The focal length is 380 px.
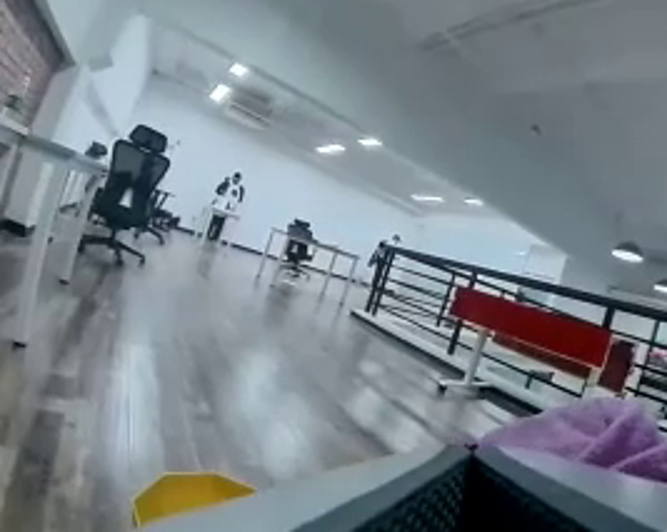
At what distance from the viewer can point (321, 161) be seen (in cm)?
615.9

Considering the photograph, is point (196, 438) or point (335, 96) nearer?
point (196, 438)

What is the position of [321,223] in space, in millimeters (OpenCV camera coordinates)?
(-207, -674, 6169)

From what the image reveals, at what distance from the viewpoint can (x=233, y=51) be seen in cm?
348.2

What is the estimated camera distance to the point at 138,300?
2588mm

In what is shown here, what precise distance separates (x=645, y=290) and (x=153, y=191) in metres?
6.839

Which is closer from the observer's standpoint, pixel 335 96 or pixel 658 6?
pixel 658 6

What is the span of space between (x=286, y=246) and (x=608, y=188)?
5090 millimetres

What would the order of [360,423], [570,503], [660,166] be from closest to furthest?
[570,503], [360,423], [660,166]

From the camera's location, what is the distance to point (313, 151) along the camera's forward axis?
6.134 m

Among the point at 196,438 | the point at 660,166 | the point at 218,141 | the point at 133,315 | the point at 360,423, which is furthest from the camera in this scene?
the point at 218,141

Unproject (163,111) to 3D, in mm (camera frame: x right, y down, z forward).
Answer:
(-2610, -2233, 5576)

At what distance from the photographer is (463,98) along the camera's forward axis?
4410 mm

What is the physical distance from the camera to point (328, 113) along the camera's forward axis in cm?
406.1

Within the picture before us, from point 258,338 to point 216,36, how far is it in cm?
278.2

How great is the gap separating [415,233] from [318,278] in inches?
65.06

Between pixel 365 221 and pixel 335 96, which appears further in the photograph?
pixel 365 221

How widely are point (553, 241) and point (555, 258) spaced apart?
0.306 meters

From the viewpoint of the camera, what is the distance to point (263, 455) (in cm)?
125.7

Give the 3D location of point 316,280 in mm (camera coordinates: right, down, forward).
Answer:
(-273, 229, 5999)

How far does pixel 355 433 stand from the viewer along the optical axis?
1591 millimetres

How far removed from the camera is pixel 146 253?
4.457 metres

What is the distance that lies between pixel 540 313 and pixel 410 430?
1.009 m
